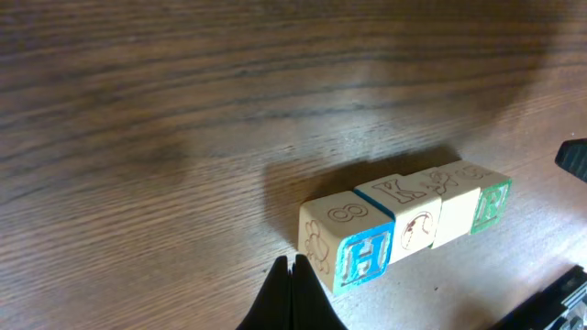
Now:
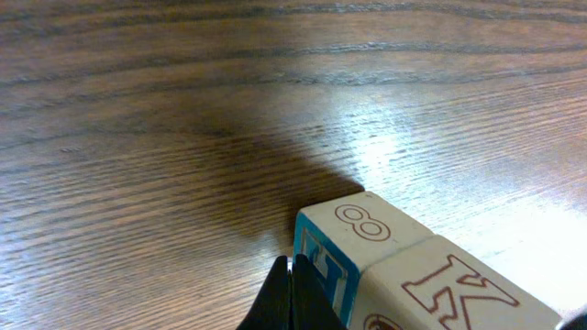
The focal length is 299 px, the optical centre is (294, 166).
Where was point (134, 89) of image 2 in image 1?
[162, 130]
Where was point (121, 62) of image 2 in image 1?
[155, 114]
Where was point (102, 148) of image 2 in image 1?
[141, 171]
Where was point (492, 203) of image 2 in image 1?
hidden
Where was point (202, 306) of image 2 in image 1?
[210, 286]
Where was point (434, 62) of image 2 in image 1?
[372, 94]
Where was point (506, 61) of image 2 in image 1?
[429, 88]
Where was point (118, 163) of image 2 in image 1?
[151, 181]
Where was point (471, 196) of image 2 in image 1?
hidden
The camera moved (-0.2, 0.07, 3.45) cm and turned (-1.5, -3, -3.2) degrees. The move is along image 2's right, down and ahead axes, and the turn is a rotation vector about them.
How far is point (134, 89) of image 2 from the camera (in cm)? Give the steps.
Same point in image 1: (162, 130)
Lens distortion: small
Without the rotation = (162, 130) rotated by (1.5, 3, 3.2) degrees = (182, 116)
Shift in x = 182 - 134 = 48 px
Pixels from centre = 182 - 294 = -112 px
Depth = (focal length * move right - pixels from centre * move ahead) / shift = (299 * (-0.2) - (-112) * 3.45) / 48 = (-59.8 - (-386.4)) / 48 = 326.6 / 48 = 6.8 cm
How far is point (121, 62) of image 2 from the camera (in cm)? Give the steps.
Same point in image 1: (155, 114)
Lens distortion: small
Without the rotation = (155, 114) rotated by (1.5, 3, 3.2) degrees = (176, 100)
Shift in x = 176 - 121 = 55 px
Pixels from centre = 176 - 294 = -118 px
Depth = (focal length * move right - pixels from centre * move ahead) / shift = (299 * (-0.2) - (-118) * 3.45) / 55 = (-59.8 - (-407.1)) / 55 = 347.3 / 55 = 6.3 cm
